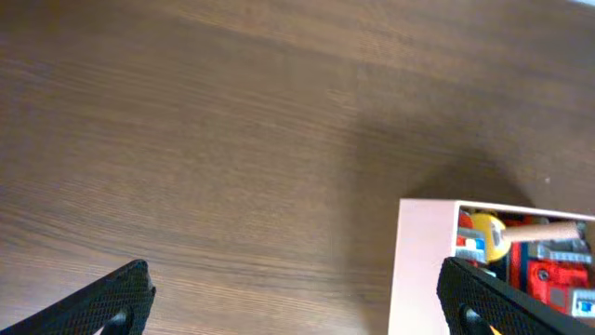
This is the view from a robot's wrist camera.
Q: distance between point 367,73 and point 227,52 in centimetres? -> Approx. 17 centimeters.
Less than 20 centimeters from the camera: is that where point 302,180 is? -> No.
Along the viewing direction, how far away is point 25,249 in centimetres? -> Approx. 30 centimeters.
